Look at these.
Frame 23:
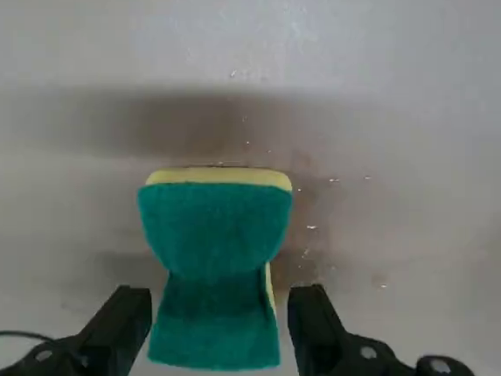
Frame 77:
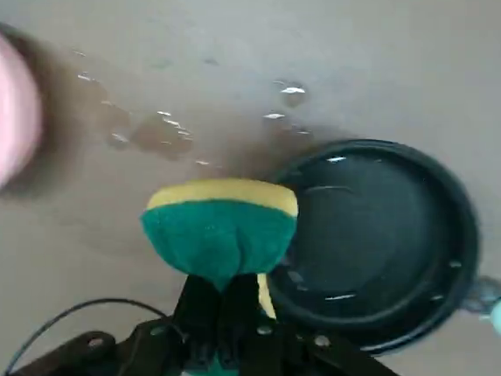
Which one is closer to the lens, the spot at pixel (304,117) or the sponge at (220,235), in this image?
sponge at (220,235)

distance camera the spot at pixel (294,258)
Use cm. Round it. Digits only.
26

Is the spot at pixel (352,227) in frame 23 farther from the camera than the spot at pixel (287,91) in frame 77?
no

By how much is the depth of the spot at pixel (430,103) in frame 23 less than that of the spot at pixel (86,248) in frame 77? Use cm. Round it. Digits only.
11

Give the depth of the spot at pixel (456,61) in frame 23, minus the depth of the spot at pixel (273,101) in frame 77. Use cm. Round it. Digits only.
-7

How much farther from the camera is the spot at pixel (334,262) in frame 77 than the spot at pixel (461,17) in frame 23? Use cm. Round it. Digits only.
10

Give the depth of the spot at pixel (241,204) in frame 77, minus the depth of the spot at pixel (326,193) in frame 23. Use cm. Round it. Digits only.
-4

